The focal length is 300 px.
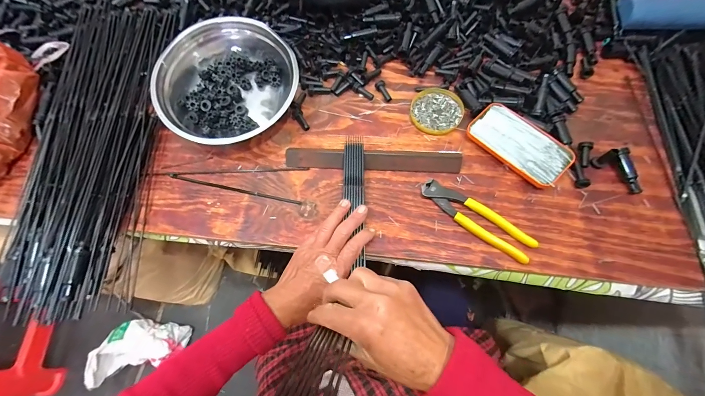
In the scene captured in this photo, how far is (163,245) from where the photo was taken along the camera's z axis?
33.50 inches

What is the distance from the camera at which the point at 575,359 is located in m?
0.529

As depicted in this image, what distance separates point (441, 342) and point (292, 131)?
38.0 centimetres

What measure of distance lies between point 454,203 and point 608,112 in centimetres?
30.2

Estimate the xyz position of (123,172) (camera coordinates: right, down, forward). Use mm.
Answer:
(-355, -40, 461)

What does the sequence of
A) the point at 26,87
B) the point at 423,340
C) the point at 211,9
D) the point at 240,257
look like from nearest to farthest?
the point at 423,340 → the point at 26,87 → the point at 211,9 → the point at 240,257

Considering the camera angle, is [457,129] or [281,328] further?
[457,129]

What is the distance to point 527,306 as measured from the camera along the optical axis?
1.087 m

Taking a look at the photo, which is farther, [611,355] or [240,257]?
[240,257]

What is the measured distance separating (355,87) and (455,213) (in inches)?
10.62

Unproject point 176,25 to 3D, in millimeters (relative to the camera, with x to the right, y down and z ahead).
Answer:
(-345, -339, 582)

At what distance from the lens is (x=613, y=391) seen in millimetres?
515

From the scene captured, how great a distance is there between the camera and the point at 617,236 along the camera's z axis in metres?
0.404

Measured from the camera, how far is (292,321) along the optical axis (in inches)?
14.13

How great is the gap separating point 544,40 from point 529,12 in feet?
0.258

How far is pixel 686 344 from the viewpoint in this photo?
0.601 meters

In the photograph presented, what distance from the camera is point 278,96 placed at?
519 millimetres

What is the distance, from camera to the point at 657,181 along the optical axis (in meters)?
0.428

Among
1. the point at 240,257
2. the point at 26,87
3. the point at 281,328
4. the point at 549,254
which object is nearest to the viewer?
the point at 281,328

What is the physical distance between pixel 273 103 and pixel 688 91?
25.91 inches

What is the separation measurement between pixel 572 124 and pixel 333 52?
0.418 meters

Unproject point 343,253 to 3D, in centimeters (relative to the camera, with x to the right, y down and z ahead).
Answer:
(-1.1, 7.3, 38.9)
